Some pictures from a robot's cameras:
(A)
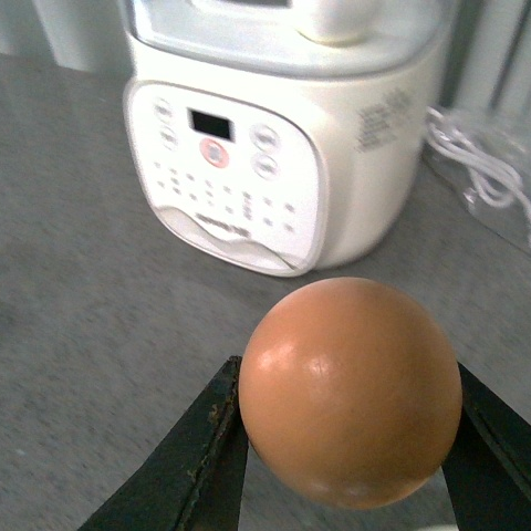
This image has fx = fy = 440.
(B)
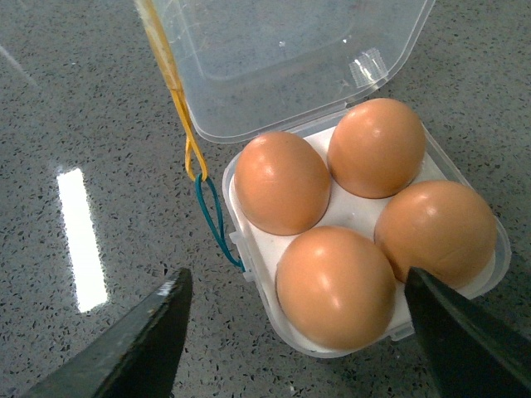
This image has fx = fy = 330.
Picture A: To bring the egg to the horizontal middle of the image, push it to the left.
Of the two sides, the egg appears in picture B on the right.
